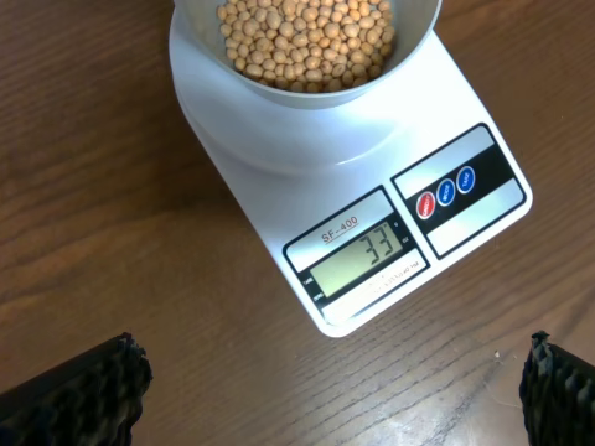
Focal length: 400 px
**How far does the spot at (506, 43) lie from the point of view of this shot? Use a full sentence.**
Along the camera's viewing axis, the spot at (506, 43) is 25.4 cm out.

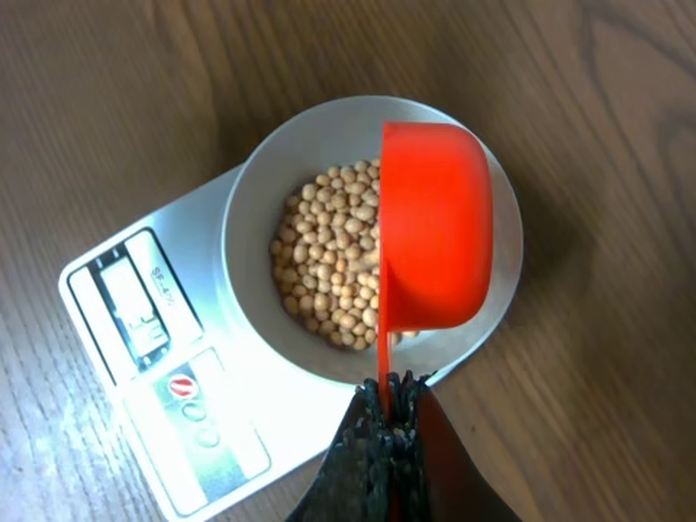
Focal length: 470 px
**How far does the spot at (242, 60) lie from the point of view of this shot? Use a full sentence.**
Along the camera's viewing axis, the spot at (242, 60) is 29.5 cm out.

